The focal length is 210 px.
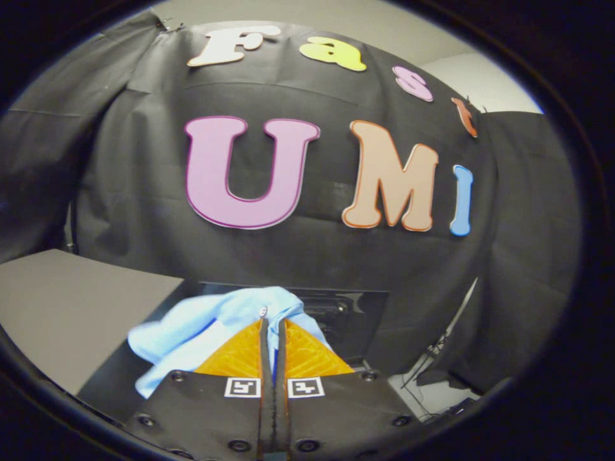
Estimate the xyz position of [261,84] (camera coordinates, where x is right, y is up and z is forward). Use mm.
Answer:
(-97, 418, 390)

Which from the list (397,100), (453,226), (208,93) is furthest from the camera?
(453,226)

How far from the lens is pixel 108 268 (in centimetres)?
23.1

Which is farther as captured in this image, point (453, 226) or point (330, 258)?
point (453, 226)

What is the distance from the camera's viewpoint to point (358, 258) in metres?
0.523

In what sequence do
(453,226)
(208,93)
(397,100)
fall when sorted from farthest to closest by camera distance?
(453,226), (397,100), (208,93)

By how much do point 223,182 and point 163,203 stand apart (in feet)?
0.532

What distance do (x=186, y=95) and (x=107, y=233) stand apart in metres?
0.451

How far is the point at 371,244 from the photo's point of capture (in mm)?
522

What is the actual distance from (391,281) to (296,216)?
1.162ft

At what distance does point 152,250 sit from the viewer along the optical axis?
0.417 m

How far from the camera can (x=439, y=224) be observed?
1.888ft

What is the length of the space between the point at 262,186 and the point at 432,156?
507 millimetres

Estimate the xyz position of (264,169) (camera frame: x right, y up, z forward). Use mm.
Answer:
(-91, 152, 432)

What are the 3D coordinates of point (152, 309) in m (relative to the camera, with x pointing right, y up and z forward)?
(-0.177, -0.105, 0.177)

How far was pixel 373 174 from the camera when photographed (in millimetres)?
459

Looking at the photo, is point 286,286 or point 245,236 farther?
point 286,286

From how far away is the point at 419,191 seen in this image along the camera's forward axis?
0.520m

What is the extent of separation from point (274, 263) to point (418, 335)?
0.678 metres

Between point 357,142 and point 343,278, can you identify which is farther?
point 343,278

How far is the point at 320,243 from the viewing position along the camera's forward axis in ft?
1.619

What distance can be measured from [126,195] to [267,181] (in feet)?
1.183

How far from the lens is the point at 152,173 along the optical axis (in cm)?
38.6
